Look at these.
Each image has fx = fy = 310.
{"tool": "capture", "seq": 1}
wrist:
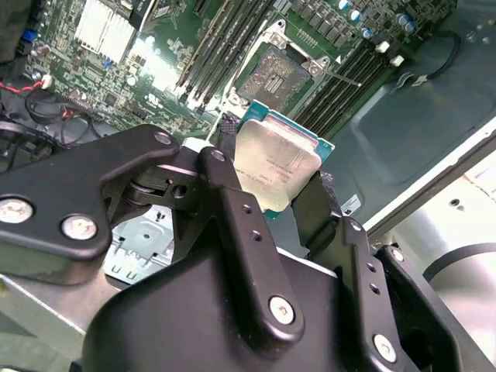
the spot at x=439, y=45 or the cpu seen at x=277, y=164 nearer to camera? The cpu seen at x=277, y=164
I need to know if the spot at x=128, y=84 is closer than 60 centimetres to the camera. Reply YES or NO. YES
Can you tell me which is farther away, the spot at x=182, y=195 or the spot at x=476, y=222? The spot at x=476, y=222
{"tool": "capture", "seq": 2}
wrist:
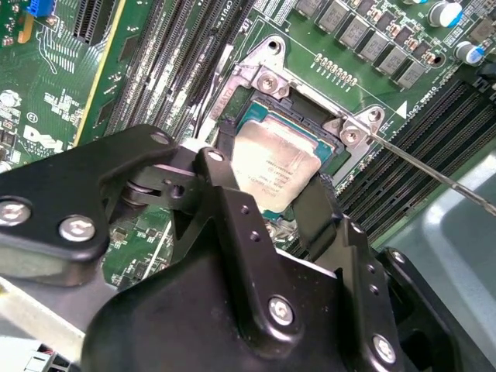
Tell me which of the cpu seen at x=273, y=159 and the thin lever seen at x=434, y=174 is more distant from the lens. The cpu
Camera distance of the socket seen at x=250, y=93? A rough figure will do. Around 14 centimetres
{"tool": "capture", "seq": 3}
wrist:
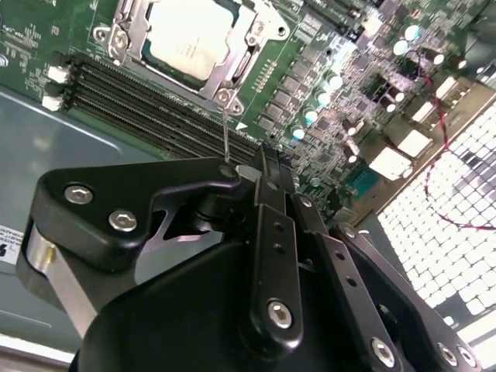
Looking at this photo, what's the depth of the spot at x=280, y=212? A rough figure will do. Around 10 centimetres
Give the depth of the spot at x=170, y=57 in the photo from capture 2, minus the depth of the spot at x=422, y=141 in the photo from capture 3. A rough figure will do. -6 centimetres
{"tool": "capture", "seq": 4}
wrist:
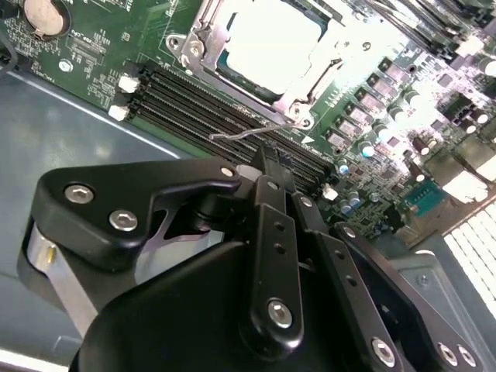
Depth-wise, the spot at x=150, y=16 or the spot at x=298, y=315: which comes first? The spot at x=298, y=315
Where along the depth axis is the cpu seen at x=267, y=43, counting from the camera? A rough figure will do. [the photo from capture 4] Around 17 centimetres
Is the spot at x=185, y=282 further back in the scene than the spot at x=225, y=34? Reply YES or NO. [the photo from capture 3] NO
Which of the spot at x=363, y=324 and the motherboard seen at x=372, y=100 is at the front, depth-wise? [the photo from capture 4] The spot at x=363, y=324
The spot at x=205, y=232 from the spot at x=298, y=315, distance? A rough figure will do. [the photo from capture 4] Around 5 centimetres
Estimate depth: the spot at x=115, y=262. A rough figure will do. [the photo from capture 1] Around 35 centimetres
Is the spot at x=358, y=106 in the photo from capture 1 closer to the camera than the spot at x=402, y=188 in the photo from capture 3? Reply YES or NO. NO
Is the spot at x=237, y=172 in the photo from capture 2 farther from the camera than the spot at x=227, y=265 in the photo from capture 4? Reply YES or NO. YES
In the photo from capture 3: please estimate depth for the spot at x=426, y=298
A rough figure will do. Around 16 centimetres
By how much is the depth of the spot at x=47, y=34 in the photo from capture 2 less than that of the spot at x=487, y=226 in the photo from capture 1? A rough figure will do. 24 centimetres
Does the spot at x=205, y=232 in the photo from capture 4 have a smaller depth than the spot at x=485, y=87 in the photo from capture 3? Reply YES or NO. YES
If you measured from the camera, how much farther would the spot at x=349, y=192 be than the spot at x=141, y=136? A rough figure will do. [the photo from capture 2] Around 6 centimetres
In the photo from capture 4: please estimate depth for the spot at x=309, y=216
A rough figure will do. Around 11 centimetres
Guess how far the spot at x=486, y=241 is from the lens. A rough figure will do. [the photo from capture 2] Around 14 centimetres
